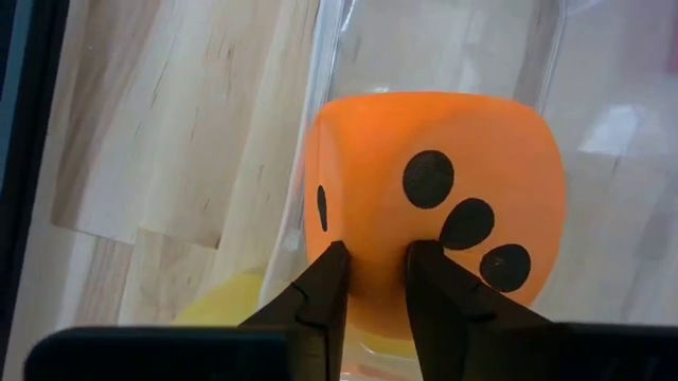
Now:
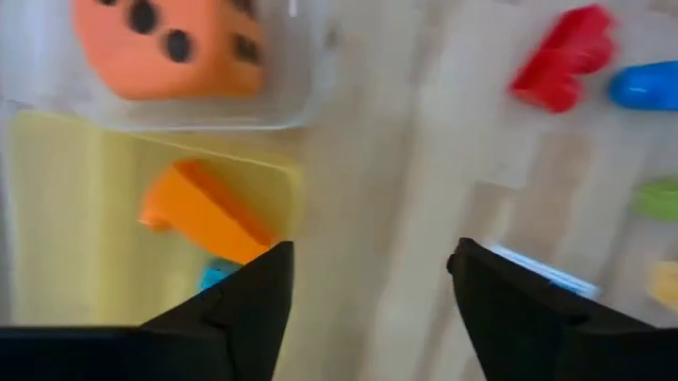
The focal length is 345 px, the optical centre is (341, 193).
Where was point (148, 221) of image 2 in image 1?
out of view
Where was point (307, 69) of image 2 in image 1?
hidden
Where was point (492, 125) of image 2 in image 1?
out of view
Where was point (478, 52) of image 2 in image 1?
out of view
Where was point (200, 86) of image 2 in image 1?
hidden
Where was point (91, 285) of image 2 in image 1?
out of view
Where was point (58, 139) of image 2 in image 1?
[146, 296]
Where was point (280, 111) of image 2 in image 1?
hidden
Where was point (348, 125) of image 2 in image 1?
[556, 300]
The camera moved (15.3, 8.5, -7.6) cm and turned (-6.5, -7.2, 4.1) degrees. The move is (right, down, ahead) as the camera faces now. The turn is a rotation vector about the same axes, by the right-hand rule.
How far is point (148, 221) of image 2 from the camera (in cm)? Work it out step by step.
Same point in image 1: out of view, so can't triangulate
Estimated depth: about 26.2 cm
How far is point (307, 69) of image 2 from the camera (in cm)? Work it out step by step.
Same point in image 1: hidden, so can't triangulate
Estimated depth: about 25.8 cm
